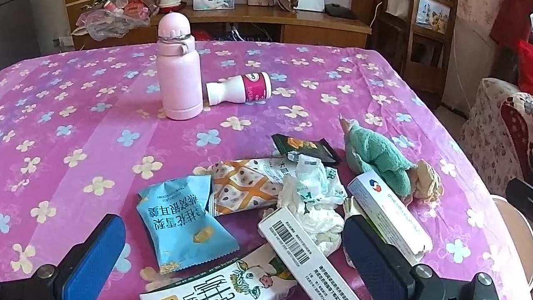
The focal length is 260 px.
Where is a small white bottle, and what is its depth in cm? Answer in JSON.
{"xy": [250, 87], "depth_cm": 42.0}
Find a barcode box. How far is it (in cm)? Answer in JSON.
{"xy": [310, 268], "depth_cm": 16.3}
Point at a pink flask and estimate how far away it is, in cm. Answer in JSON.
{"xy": [178, 60], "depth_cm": 35.0}
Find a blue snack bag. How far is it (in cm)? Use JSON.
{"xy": [187, 238], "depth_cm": 22.9}
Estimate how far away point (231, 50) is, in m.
0.675
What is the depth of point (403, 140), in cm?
36.7
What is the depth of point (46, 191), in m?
0.287
